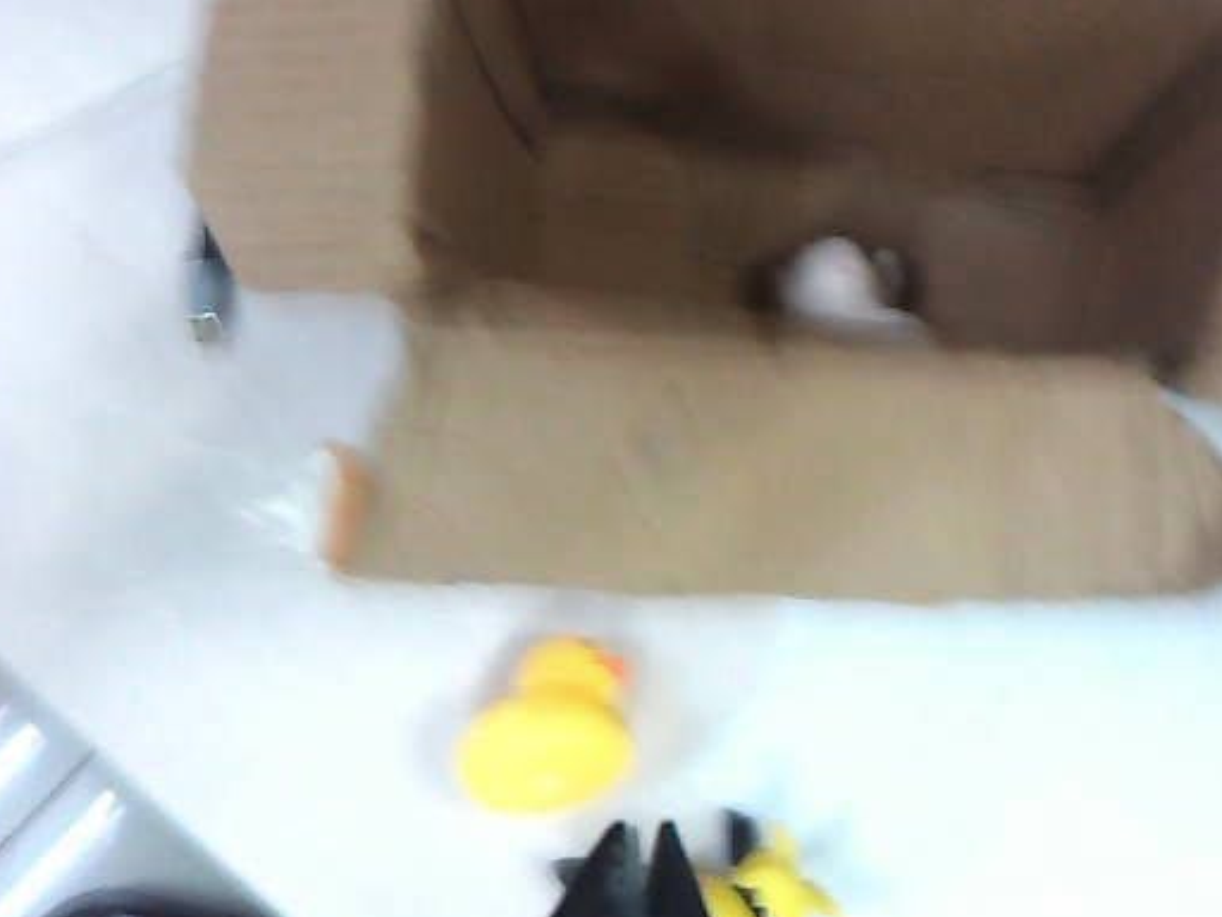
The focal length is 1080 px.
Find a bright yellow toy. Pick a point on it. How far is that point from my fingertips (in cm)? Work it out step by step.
Where the fingertips would meet: pixel (649, 837), depth ≈ 9.6 cm
Bright yellow toy: pixel (550, 746), depth ≈ 29.5 cm
Forward = object depth - fingertip depth = 29.5 - 9.6 = 19.9 cm
Right of the fingertips ≈ -4.6 cm
Down from the fingertips ≈ 5.3 cm
Straight-line distance = sqrt(forward^2 + right^2 + down^2) = sqrt(19.9^2 + (-4.6)^2 + 5.3^2) = 21.1 cm
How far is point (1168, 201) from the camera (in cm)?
29.5
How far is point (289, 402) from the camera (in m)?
0.356
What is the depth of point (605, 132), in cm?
36.6
